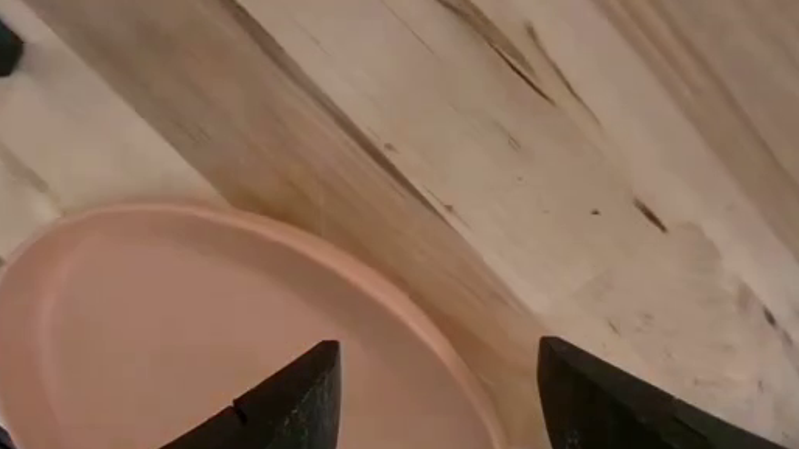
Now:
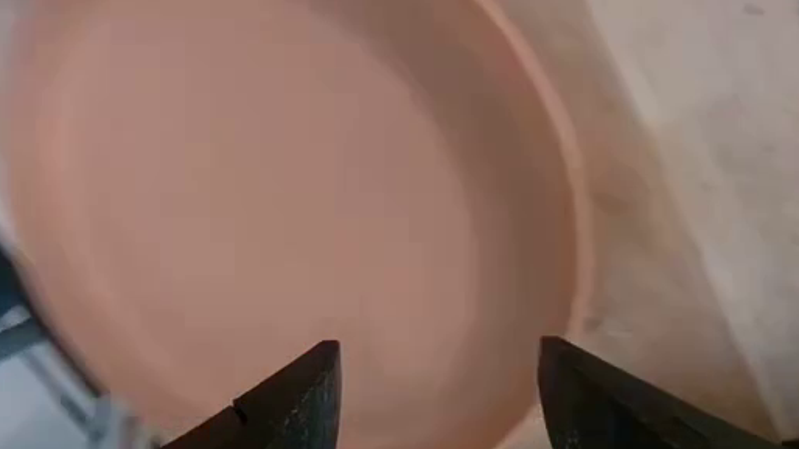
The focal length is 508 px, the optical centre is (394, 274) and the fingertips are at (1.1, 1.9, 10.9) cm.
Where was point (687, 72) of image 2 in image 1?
[554, 262]
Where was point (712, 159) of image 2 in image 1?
[600, 325]
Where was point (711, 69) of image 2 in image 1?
[574, 258]
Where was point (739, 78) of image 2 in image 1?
[599, 260]
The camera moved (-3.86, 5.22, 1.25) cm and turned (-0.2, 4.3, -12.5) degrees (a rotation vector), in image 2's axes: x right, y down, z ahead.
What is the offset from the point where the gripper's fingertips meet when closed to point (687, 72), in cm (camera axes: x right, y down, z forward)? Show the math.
In image 1: (554, 262)
Lens distortion: small
Without the rotation = (554, 262) rotated by (0.2, -4.3, 12.5) degrees = (512, 291)
Parallax in y = 291 - 72 = 219 px
Pixels from centre = 291 - 274 = 17 px
Depth = (focal length · move down - pixels from centre · move ahead) / parallax = (508 · 5.22 - 17 · 1.25) / 219 = (2651.76 - 21.25) / 219 = 2630.51 / 219 = 12.0 cm
Right of the camera = (x - centre x) · depth / focal length = (687 - 394) · 12.0 / 508 = 6.9 cm
Down from the camera = (y - centre y) · depth / focal length = (72 - 274) · 12.0 / 508 = -4.8 cm
Offset = (right, down, depth) - fingertips = (6.9, -4.8, 12.0) - (1.1, 1.9, 10.9) = (5.8, -6.7, 1.1) cm
Is that point where the fingertips would close? no
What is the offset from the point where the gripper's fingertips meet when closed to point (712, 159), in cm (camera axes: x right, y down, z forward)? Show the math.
In image 1: (600, 325)
Lens distortion: small
Without the rotation = (600, 325) rotated by (0.2, -4.3, 12.5) degrees = (542, 360)
Parallax in y = 360 - 159 = 201 px
Pixels from centre = 360 - 274 = 86 px
Depth = (focal length · move down - pixels from centre · move ahead) / parallax = (508 · 5.22 - 86 · 1.25) / 201 = (2651.76 - 107.5) / 201 = 2544.26 / 201 = 12.7 cm
Right of the camera = (x - centre x) · depth / focal length = (712 - 394) · 12.7 / 508 = 8.0 cm
Down from the camera = (y - centre y) · depth / focal length = (159 - 274) · 12.7 / 508 = -2.9 cm
Offset = (right, down, depth) - fingertips = (8.0, -2.9, 12.7) - (1.1, 1.9, 10.9) = (6.9, -4.8, 1.8) cm
Is that point where the fingertips would close? no
